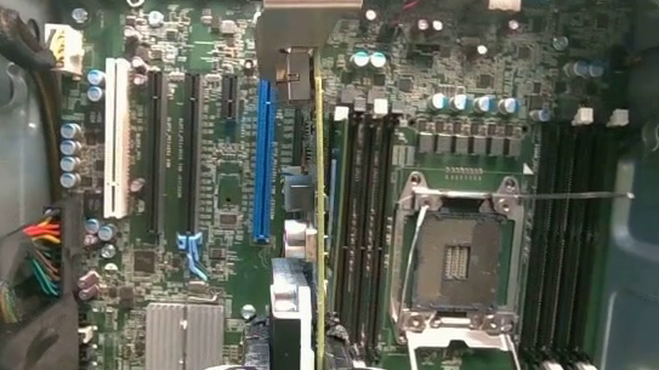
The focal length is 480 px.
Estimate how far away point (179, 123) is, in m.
0.269
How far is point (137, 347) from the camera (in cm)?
28.2
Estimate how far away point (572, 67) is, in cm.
26.7
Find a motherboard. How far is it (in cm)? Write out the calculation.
Position in the image: (469, 106)
Endpoints: (64, 171), (606, 205)
Apparent size = sqrt((606 - 64)^2 + (205 - 171)^2) = 543 px
Actual size ≈ 31.5 cm
Depth = focal length * actual size / apparent size = 480 * 31.5 / 543 = 27.8 cm
